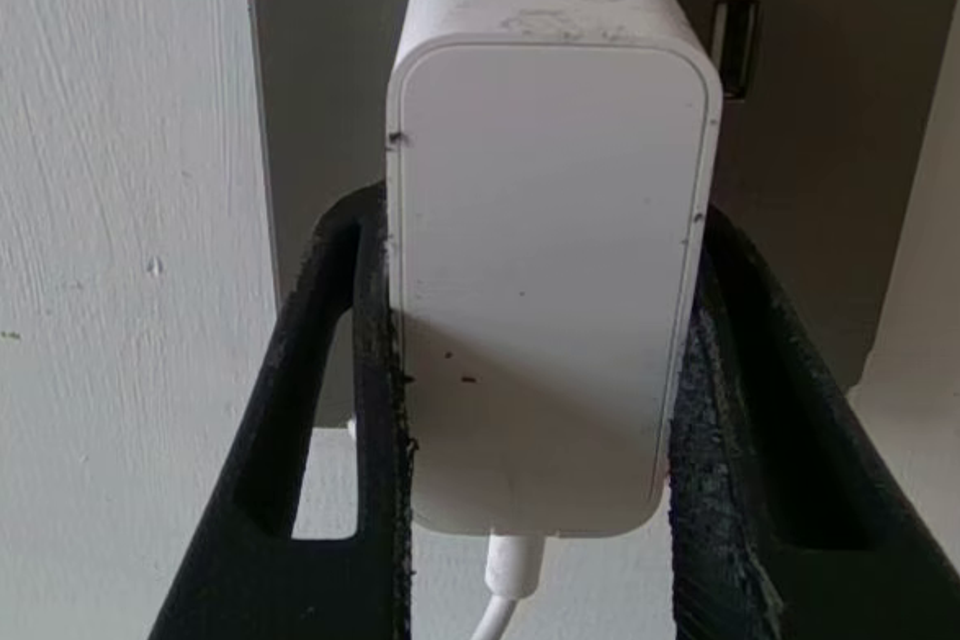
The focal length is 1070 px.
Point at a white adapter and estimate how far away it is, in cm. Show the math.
Pixel: (550, 221)
Opposite edges: (389, 223), (702, 231)
Apparent span = sqrt((702 - 389)**2 + (231 - 223)**2) = 313 px
Physical span ~ 3.0 cm
Depth = focal length * physical span / apparent span = 1070 * 3.0 / 313 = 10.3 cm
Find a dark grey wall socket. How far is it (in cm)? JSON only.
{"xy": [856, 74], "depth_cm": 13.6}
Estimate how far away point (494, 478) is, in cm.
11.6
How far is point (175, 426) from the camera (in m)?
0.181
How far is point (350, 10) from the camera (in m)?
0.135
